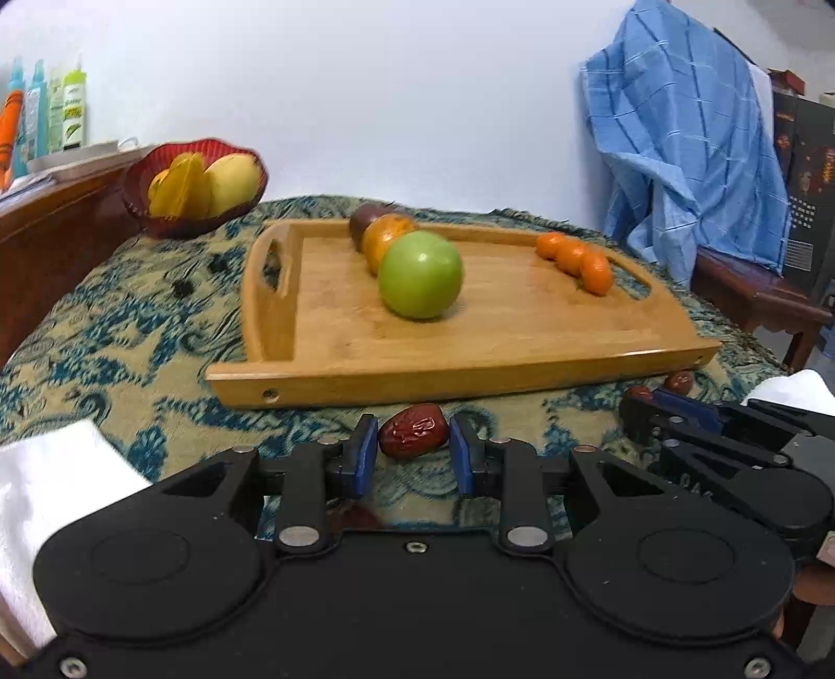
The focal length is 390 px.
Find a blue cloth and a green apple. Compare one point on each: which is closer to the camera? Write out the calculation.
Blue cloth: at (682, 140), depth ≈ 62.7 cm
Green apple: at (421, 269), depth ≈ 24.7 cm
Comparison: 24.7 < 62.7
Closer to the camera: green apple
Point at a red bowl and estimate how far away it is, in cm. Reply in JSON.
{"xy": [143, 171], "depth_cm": 43.6}
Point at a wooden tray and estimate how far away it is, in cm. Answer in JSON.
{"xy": [323, 340], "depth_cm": 23.8}
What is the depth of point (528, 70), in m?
0.659
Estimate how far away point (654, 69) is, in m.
0.586
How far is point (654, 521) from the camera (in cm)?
5.7
